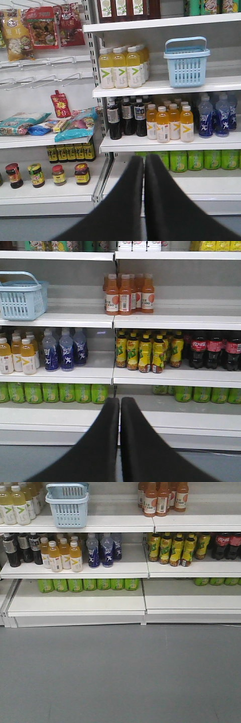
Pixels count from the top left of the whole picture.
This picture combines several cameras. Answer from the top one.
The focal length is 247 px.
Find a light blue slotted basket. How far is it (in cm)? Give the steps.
Location: (186, 62)
Edges: (167, 64), (206, 61)
Size in the image = √((206 - 167)² + (64 - 61)²) = 39 px
True size ≈ 16.5 cm
Distance = focal length × true size / size in the image = 247 × 16.5 / 39 = 104.5 cm
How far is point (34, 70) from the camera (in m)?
1.499
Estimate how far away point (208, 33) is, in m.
1.381
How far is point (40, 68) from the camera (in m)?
1.492
